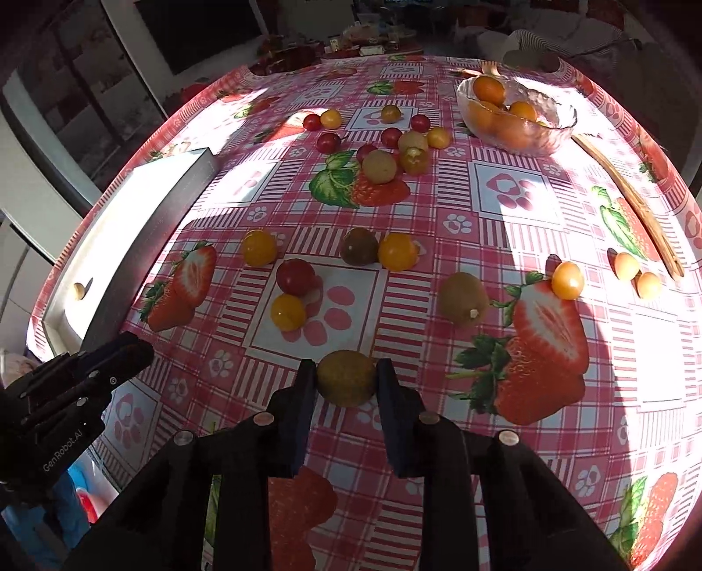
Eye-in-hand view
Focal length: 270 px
- range to the green-brown kiwi at column 346, row 383: 0.103m
- distance the green-brown kiwi at column 346, row 383 to pixel column 367, row 479: 0.051m
- depth to the dark tomato at column 359, row 246: 0.148m
- the strawberry-print tablecloth at column 517, row 198 range from camera: 0.160m
- distance camera to pixel column 338, row 155: 0.224m
- pixel column 367, row 479 or pixel column 527, row 185 in front: pixel column 367, row 479
- camera range to pixel column 474, row 200: 0.166m
